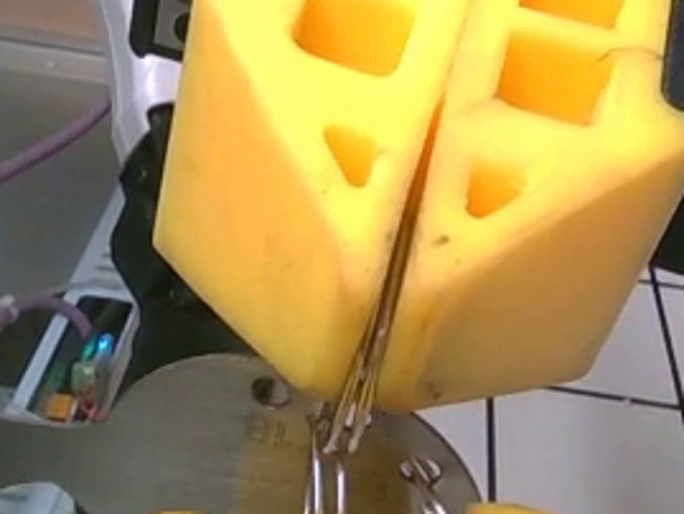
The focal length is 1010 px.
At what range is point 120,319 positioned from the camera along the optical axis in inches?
20.65

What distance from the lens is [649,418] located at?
51.5cm

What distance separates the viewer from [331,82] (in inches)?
3.42

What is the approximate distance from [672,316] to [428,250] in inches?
20.98

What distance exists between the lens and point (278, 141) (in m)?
0.084

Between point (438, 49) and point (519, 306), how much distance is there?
2.4 cm

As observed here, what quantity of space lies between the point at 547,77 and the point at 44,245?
1.644ft

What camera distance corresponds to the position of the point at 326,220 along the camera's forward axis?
3.15 inches

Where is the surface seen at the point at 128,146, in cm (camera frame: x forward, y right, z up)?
(40.7, -8.7, 4.5)

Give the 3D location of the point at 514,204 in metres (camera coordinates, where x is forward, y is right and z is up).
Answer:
(0.084, 0.014, 0.004)

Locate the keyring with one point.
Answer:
(334, 466)

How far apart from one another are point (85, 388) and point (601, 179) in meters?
0.411

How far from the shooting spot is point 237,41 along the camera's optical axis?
8.8cm

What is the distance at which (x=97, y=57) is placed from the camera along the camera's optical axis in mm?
714

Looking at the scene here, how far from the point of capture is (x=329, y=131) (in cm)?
8.5
